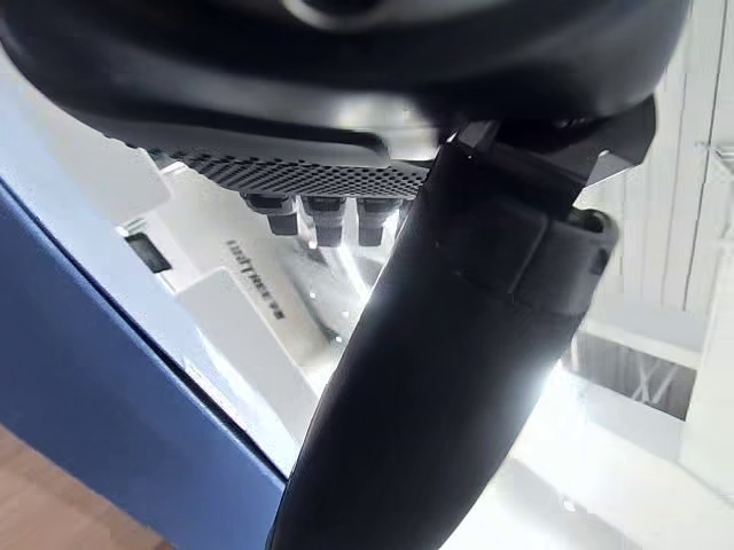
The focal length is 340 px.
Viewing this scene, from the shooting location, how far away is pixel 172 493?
0.436 feet

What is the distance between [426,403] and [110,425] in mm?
114

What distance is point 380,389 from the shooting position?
55 mm

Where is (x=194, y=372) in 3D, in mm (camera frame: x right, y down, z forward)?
(-68, 29, 126)

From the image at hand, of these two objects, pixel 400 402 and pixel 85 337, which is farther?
pixel 85 337

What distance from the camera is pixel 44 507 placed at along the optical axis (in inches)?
4.68

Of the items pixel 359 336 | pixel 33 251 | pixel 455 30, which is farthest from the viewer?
pixel 33 251

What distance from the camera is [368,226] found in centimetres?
13.5

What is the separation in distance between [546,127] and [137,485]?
0.541 ft

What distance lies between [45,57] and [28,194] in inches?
3.42

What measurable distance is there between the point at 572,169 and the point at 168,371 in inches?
5.04

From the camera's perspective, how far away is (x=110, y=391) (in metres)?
0.109

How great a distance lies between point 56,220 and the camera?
100 mm

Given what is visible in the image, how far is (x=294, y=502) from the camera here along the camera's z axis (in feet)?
0.217

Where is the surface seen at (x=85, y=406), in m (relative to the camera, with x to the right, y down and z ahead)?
(-0.092, 0.035, 0.107)

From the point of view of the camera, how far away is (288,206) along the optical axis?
4.91 inches

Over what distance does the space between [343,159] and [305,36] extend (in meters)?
0.024

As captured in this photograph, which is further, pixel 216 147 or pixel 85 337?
pixel 85 337

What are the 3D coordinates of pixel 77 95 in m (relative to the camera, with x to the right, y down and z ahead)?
(-0.038, -0.025, 0.043)

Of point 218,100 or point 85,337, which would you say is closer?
point 218,100

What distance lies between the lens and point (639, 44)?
0.125 ft

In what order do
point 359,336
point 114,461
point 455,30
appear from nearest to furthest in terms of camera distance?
1. point 455,30
2. point 359,336
3. point 114,461

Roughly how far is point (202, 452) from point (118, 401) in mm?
37
